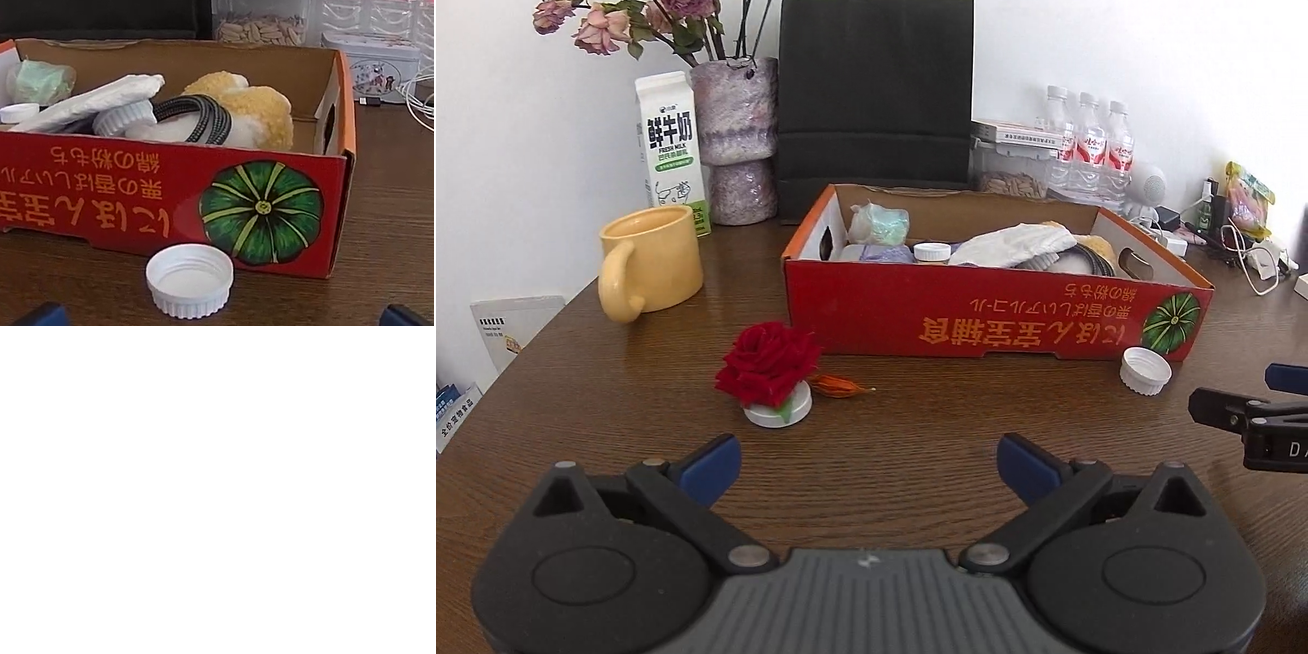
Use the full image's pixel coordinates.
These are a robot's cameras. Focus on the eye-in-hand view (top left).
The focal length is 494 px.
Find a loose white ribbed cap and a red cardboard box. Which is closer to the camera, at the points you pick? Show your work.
Loose white ribbed cap: at (189, 281), depth ≈ 22.8 cm
Red cardboard box: at (67, 198), depth ≈ 25.5 cm
Compare the depths: 22.8 < 25.5
Answer: loose white ribbed cap
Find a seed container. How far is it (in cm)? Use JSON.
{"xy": [258, 6], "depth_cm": 49.4}
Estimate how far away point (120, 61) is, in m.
0.450
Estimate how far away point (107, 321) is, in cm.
22.3
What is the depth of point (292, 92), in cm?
43.4
